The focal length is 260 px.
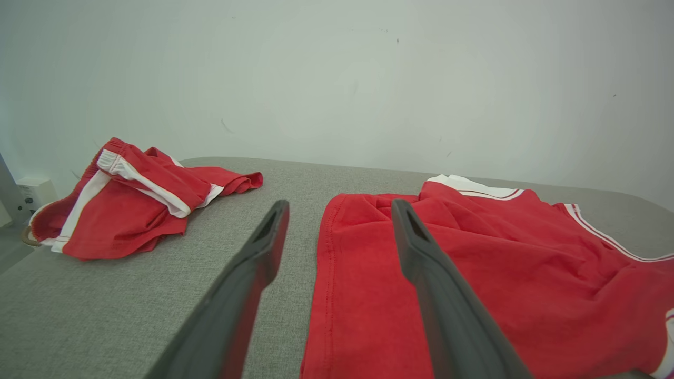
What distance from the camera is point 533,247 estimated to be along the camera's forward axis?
0.774 ft

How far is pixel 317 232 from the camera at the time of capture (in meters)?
0.279

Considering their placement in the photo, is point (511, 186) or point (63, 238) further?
point (511, 186)

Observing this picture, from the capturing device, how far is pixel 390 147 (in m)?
0.627

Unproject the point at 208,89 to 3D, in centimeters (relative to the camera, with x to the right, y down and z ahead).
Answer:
(-28.3, -20.9, 57.5)

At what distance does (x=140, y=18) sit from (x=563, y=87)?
0.941 m

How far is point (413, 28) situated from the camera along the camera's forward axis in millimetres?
528

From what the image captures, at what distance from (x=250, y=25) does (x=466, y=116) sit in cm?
51.5

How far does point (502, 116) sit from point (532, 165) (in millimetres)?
163

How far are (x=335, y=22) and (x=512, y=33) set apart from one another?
0.374 meters

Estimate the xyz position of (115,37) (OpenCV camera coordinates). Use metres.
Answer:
(-0.474, -0.314, 0.534)

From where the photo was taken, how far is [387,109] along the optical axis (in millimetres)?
592

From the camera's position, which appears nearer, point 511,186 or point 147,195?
point 147,195

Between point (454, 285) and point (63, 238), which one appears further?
point (63, 238)

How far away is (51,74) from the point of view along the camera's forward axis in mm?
562

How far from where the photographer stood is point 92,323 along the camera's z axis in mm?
184

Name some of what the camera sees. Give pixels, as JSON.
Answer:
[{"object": "white socket box", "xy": [34, 192]}]

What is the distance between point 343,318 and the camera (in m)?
0.189
